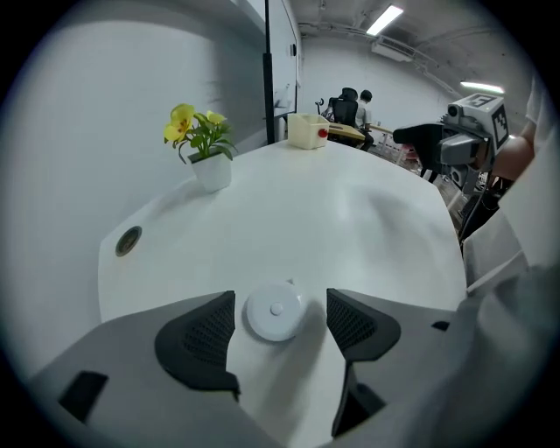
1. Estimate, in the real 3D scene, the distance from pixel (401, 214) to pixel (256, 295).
approximately 277 millimetres
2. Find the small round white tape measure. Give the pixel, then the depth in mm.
(275, 312), 87 millimetres
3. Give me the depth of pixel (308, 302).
approximately 116 millimetres
